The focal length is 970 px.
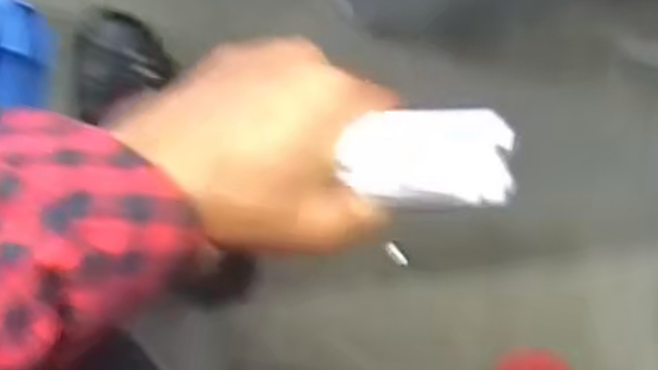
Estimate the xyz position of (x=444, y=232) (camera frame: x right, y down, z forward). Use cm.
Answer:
(9.3, 3.8, 78.1)

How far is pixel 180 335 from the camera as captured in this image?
2.585ft

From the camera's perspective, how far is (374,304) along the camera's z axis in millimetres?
790

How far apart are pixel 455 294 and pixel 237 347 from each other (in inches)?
7.17

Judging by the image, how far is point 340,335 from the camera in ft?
2.592

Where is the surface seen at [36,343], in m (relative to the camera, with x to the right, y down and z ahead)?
(-0.096, 0.052, 0.324)

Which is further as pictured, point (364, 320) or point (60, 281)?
point (364, 320)

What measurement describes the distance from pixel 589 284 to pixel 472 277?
0.339 feet

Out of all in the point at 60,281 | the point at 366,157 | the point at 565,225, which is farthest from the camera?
the point at 565,225

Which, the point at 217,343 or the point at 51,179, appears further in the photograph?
the point at 217,343

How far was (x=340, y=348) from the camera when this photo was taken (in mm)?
789

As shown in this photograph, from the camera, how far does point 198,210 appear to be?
345 millimetres

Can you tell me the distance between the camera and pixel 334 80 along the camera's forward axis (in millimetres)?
364

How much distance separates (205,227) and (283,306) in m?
0.454

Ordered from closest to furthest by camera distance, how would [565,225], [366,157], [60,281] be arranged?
[60,281] → [366,157] → [565,225]

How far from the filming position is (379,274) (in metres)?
0.791

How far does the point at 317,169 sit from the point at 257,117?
0.094 feet

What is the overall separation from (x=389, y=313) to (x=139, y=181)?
0.474 meters

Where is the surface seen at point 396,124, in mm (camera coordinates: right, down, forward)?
(25, -22, 361)

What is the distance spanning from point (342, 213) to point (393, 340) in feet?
1.446

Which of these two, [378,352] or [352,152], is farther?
[378,352]

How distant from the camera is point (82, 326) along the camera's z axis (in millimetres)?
336

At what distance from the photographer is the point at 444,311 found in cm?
77.8
